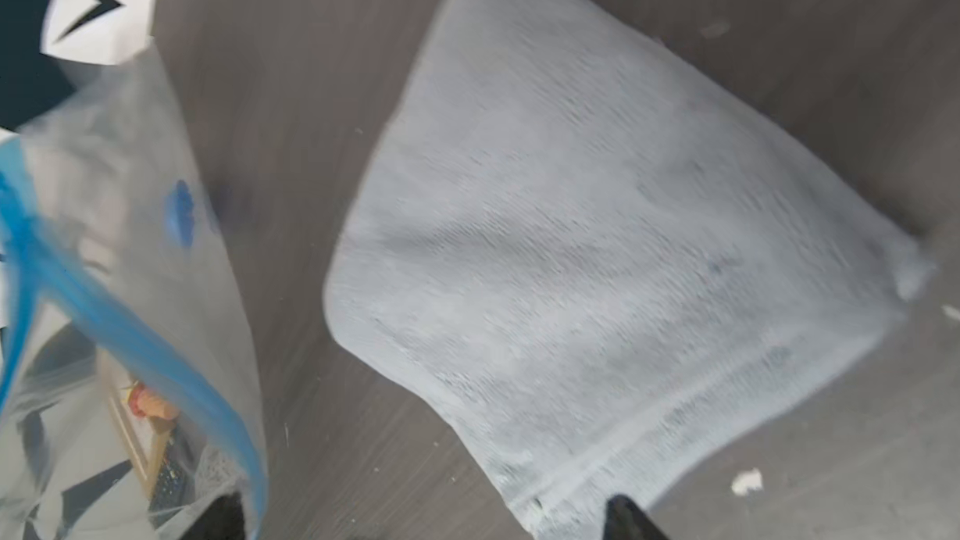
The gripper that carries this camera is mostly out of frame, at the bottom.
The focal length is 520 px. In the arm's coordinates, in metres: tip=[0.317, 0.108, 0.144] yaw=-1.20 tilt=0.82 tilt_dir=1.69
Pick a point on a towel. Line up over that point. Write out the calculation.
Towel: at (611, 270)
Going straight down, the gripper lands at: (678, 322)
Offset right in the picture: about -0.023 m
Offset up in the picture: about 0.011 m
Picture right, in the arm's axes = (cos(yaw), sin(yaw)) = (cos(-1.20), sin(-1.20)) = (0.362, -0.932)
Picture up, in the arm's axes = (-sin(yaw), cos(yaw)) = (0.932, 0.362)
Move = offset right * picture right + offset up * picture up = -0.023 * (0.362, -0.932) + 0.011 * (0.932, 0.362) = (0.002, 0.025) m
Target = tip + move = (0.317, 0.108) + (0.002, 0.025) = (0.319, 0.133) m
Distance to move = sqrt(0.002^2 + 0.025^2) = 0.025 m
Lined up before the move (within 0.02 m)? 0.025 >= 0.02, so no
